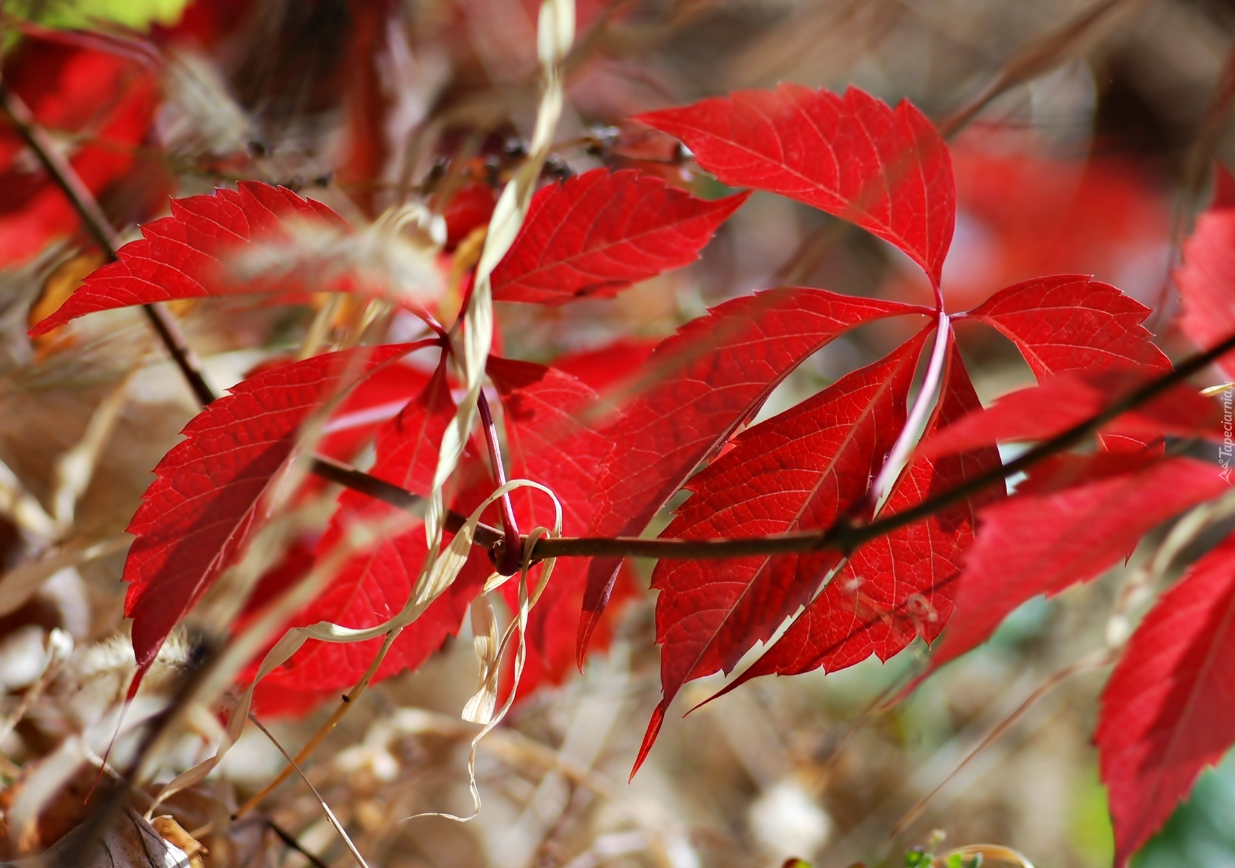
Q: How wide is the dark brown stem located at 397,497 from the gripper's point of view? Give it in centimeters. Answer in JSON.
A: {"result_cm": 0.3}
